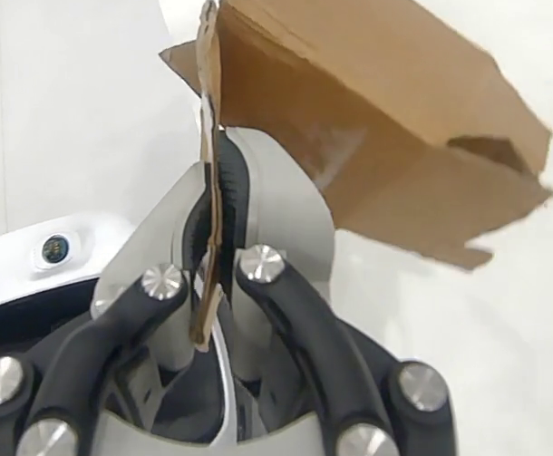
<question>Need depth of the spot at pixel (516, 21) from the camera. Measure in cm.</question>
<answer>Approximately 39.0 centimetres.</answer>
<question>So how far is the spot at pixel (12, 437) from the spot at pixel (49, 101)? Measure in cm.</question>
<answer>Approximately 136.7 centimetres.</answer>
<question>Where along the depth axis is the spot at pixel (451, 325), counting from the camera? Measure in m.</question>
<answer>Approximately 0.345 metres.</answer>
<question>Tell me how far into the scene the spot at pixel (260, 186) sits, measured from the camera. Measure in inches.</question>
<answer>Approximately 4.0 inches.</answer>
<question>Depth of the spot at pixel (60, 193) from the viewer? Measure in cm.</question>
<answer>Approximately 111.4 centimetres.</answer>
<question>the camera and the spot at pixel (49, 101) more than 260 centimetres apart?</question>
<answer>No.</answer>
